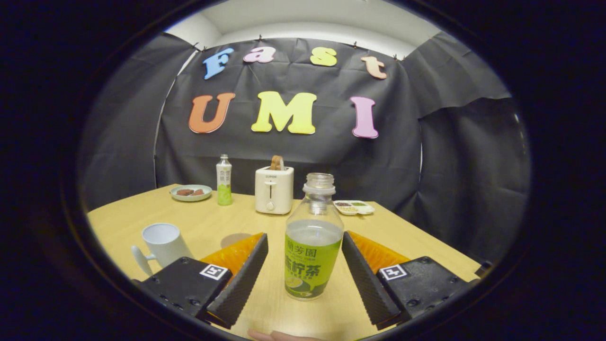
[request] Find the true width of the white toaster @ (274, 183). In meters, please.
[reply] 0.121
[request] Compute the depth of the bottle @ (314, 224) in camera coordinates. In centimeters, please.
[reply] 13.2
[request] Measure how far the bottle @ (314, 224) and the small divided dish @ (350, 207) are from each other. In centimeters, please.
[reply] 46.3
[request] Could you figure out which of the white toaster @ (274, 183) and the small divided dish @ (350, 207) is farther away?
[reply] small divided dish
